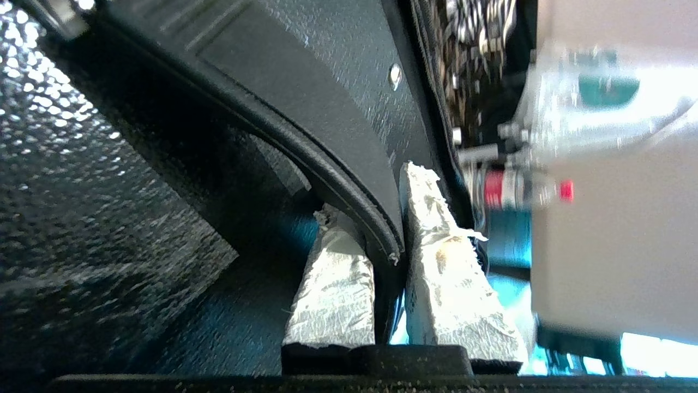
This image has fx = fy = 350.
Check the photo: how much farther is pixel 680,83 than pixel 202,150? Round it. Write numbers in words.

thirty-one centimetres

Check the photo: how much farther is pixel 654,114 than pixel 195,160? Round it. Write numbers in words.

thirty-three centimetres

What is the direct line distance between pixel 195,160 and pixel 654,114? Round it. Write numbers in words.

sixty centimetres

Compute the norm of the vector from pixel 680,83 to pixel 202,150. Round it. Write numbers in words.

sixty-one centimetres

